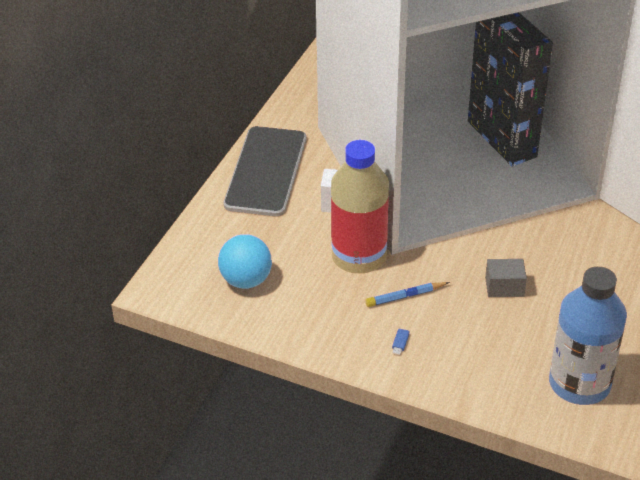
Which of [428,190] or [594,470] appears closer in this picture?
[594,470]

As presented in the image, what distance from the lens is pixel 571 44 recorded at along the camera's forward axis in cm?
143.0

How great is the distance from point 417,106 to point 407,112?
0.017 m

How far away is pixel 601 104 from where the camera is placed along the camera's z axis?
1398 millimetres

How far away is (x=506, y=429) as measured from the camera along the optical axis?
1238 mm

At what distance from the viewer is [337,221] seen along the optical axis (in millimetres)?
1353

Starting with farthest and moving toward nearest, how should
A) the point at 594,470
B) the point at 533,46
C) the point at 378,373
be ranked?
the point at 533,46
the point at 378,373
the point at 594,470

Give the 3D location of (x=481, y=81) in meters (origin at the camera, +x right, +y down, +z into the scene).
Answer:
(0.185, -0.182, 1.496)

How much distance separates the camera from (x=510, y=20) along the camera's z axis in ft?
4.683

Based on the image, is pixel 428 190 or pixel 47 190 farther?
pixel 47 190

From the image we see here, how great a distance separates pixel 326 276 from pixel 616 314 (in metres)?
0.331

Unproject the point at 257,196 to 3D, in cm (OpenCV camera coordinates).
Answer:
(-7.0, -4.9, 146.9)

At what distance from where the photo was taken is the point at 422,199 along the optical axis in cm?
146.3

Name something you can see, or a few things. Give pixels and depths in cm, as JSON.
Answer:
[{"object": "box", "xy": [509, 85], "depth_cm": 144.1}, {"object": "ball", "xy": [244, 261], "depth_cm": 133.7}]

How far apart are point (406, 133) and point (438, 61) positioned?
98 mm

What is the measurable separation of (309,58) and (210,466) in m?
0.859

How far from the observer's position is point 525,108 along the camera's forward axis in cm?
144.6

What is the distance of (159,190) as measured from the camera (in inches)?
75.79
